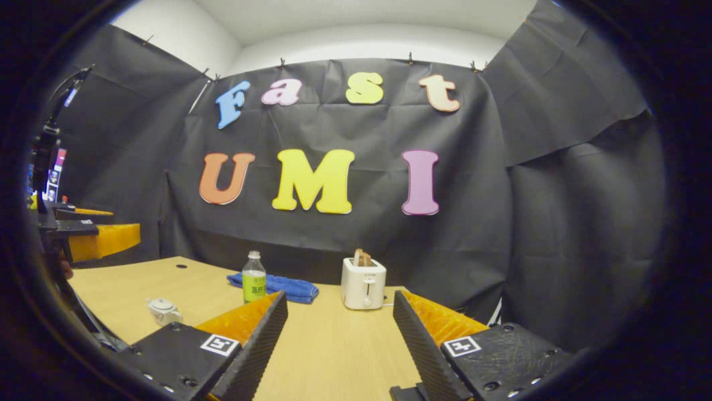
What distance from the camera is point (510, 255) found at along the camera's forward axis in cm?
69.6

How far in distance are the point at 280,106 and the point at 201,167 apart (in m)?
0.610

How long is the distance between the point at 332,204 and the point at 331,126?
1.433 feet

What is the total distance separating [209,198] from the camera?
3.119 ft

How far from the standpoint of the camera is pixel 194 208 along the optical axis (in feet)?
3.090

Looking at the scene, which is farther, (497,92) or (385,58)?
(385,58)

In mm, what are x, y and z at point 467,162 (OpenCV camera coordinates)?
(484, -183, 832)

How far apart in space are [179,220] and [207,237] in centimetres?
27.4

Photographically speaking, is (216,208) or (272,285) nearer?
(272,285)

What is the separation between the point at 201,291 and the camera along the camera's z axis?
536mm

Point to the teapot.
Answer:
(163, 310)

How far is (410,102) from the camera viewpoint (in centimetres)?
95.8

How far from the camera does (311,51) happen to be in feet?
5.607

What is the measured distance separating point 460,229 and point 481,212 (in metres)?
0.124

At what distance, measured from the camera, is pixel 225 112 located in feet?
3.594

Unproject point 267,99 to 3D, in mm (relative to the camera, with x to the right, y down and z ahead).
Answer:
(-521, -685, 1075)

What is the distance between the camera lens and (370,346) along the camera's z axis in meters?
0.389

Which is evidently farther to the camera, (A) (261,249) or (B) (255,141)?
(B) (255,141)
